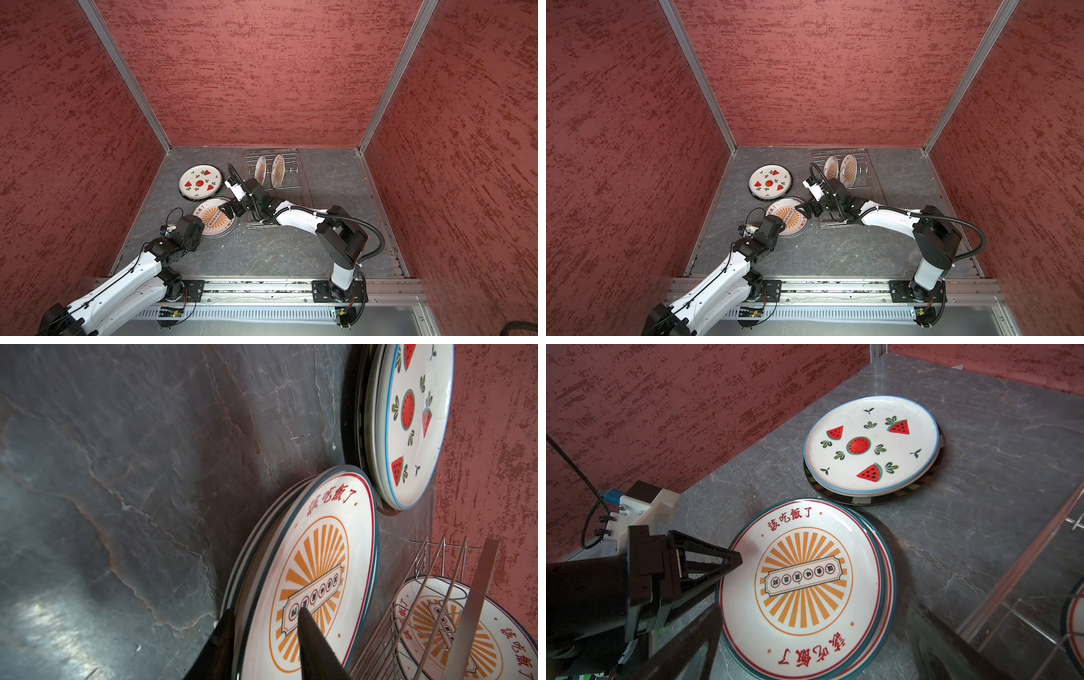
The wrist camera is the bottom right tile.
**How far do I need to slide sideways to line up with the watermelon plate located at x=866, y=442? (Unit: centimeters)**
Right 9.6 cm.

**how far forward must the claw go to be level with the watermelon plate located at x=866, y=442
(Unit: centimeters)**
26.7 cm.

